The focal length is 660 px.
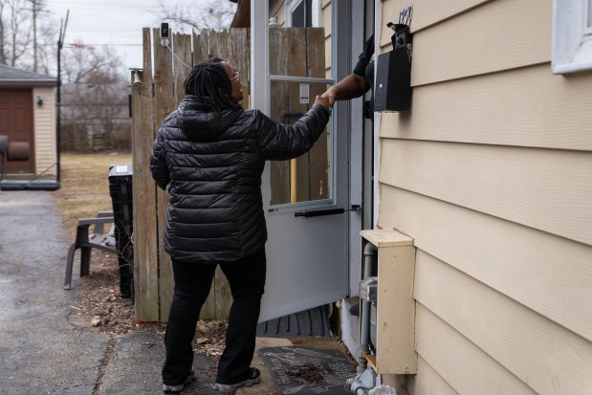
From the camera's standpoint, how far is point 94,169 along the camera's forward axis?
1983cm

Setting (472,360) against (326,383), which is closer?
(472,360)

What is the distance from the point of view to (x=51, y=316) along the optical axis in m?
5.32

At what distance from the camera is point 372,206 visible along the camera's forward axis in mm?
4246

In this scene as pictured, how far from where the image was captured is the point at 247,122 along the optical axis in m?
3.43

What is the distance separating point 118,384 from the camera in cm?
398

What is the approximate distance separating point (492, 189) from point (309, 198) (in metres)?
2.09

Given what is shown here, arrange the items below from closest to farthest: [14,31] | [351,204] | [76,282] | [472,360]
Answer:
[472,360], [351,204], [76,282], [14,31]

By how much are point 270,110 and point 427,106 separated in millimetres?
1286

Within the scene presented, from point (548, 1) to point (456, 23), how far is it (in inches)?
24.5

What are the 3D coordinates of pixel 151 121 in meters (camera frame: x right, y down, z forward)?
(-1.04, -0.54, 4.74)

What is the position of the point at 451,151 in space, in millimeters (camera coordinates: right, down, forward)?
(595, -175, 2523)

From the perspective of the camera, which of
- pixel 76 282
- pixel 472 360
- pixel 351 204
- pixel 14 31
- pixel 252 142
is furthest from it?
pixel 14 31

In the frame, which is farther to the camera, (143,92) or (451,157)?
(143,92)

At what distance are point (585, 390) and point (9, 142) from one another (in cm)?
1768

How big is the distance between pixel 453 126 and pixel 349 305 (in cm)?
211

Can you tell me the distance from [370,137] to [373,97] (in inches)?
33.9

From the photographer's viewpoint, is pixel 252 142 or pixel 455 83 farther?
pixel 252 142

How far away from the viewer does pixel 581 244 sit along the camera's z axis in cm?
172

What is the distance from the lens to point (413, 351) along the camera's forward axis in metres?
2.99

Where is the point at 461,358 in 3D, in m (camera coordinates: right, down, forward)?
(0.62, 0.60, 2.48)

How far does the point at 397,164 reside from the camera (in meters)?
3.12

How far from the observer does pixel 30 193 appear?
557 inches
